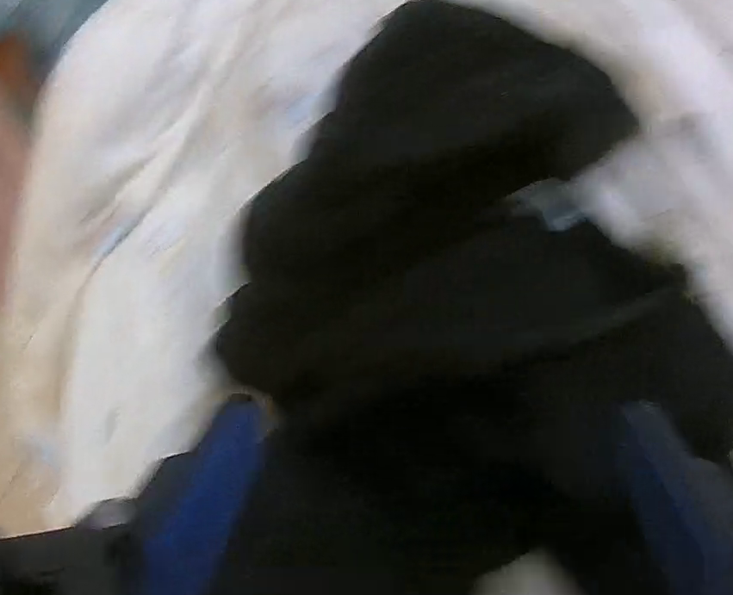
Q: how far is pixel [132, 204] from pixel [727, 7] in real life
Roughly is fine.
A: 600 mm
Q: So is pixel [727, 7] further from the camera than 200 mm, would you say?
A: yep
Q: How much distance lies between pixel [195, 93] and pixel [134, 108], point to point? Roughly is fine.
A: 62 mm
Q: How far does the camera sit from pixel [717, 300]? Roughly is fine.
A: 271 mm
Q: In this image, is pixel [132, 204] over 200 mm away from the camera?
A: yep
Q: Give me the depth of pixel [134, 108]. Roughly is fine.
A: 386 mm
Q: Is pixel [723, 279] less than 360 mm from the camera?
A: yep
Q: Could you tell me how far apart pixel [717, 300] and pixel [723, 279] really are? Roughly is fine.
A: 18 mm
